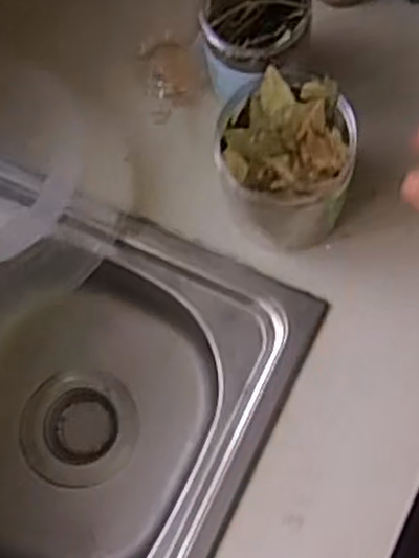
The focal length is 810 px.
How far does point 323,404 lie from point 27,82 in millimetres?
362

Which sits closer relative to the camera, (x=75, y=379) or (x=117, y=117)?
(x=117, y=117)

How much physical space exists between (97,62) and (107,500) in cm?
40.7

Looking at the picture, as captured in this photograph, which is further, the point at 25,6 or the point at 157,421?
the point at 157,421

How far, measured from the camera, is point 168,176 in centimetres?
67.7

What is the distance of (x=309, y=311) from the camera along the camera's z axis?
0.637 meters

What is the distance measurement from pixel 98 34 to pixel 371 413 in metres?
0.391

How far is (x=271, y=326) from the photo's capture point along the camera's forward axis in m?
0.643

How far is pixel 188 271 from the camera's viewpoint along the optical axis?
0.669m

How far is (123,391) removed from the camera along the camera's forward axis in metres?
0.810

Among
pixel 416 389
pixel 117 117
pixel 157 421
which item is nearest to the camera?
pixel 416 389

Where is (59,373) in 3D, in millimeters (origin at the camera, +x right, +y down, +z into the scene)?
(-149, 94, 817)

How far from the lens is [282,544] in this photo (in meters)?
0.604

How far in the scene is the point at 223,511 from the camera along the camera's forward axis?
61.1 cm

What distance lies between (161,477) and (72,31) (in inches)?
16.42

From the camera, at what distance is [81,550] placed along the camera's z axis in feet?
2.530

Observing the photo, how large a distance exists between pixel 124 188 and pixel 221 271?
10.8 cm

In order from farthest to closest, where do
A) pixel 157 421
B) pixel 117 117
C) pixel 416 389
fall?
pixel 157 421 > pixel 117 117 > pixel 416 389

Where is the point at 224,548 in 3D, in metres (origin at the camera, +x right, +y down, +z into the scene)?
(0.012, 0.200, 0.606)

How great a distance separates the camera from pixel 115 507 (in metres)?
0.783

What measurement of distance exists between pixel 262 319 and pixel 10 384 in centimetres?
29.5

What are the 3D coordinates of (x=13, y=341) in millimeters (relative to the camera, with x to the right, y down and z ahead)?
(-193, 62, 814)
